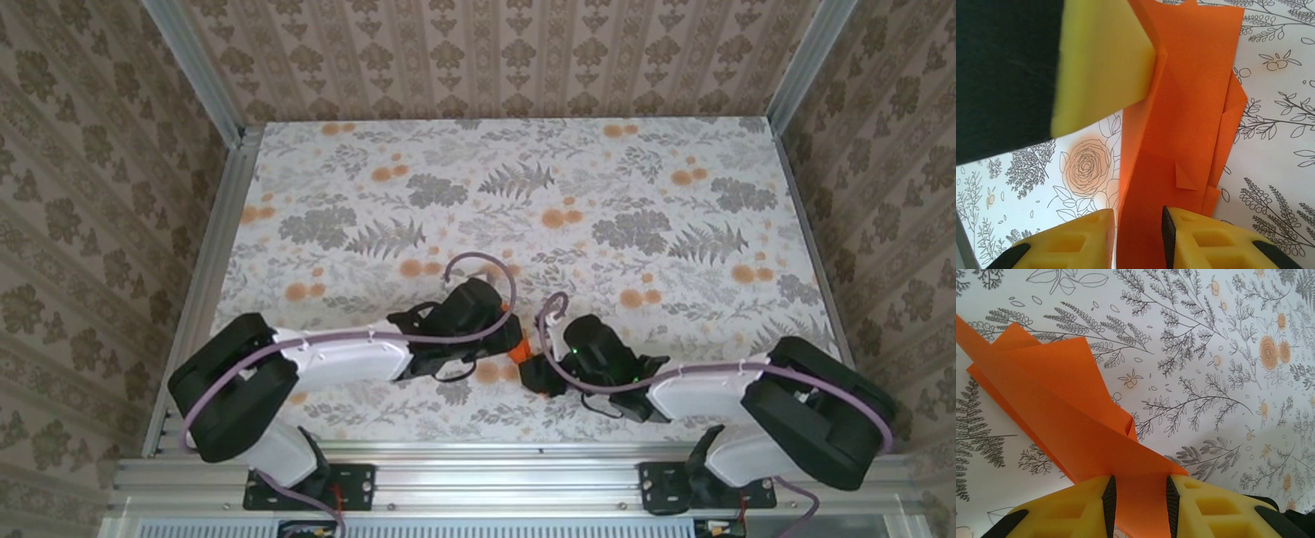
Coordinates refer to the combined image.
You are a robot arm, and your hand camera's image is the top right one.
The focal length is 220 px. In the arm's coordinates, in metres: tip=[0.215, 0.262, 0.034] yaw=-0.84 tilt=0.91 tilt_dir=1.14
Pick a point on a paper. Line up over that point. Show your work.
Paper: at (1191, 101)
Where the gripper would land: (1147, 217)
Error right in the image ≈ 0.024 m
Error up in the image ≈ 0.057 m
Image right, in the arm's axes = (cos(yaw), sin(yaw)) = (cos(-0.84), sin(-0.84)) = (0.667, -0.745)
Image up, in the arm's axes = (-sin(yaw), cos(yaw)) = (0.745, 0.667)
Move = error right * image right + error up * image up = 0.024 * (0.667, -0.745) + 0.057 * (0.745, 0.667) = (0.058, 0.020) m
Goal = tip + move = (0.215, 0.262) + (0.058, 0.020) = (0.273, 0.282) m
Length of the move = sqrt(0.058^2 + 0.020^2) = 0.061 m
Lined up to begin with (within 0.02 m)? 0.061 >= 0.02, so no
